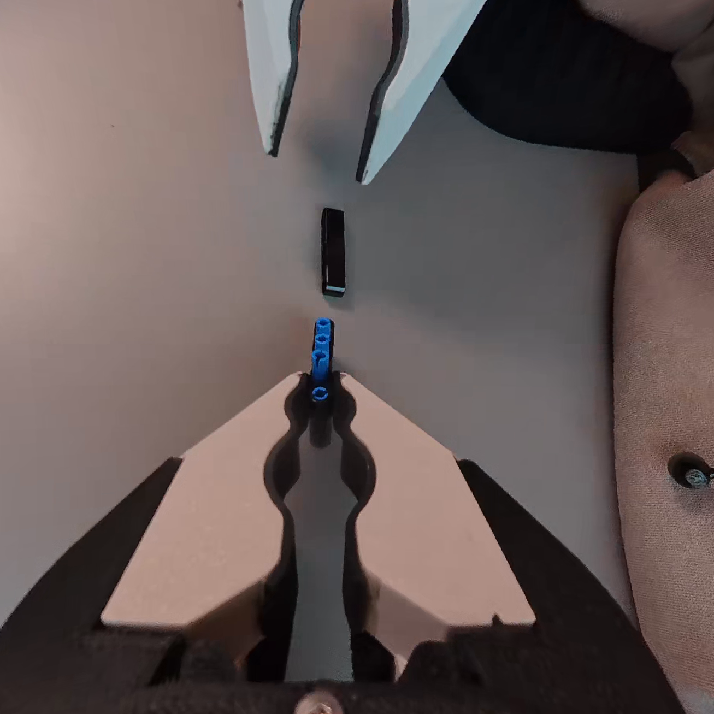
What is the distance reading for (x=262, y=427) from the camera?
4.06 inches

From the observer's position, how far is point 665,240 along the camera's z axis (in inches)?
9.39

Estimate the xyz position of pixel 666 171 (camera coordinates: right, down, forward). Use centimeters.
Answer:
(18.8, -10.9, 30.6)

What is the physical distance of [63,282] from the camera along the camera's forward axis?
14.8cm

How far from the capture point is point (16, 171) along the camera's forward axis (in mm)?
155

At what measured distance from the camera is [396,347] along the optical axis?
0.632 ft

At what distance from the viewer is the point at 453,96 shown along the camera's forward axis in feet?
0.855

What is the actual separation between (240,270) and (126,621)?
140 millimetres

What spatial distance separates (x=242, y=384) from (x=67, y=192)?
0.092 m

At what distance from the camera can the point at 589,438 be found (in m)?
0.218

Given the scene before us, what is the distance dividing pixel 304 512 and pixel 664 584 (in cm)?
15.4

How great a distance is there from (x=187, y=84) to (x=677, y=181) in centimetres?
27.0

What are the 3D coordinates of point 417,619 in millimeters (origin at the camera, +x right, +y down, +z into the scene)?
(9, 39, 62)

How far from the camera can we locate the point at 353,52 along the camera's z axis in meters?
0.241

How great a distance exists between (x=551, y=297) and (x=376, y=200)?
4.02 inches

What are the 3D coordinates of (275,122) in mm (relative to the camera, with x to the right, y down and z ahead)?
(-27, -74, 153)

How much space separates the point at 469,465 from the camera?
9.5 cm

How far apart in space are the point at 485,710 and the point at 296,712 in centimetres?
2.2
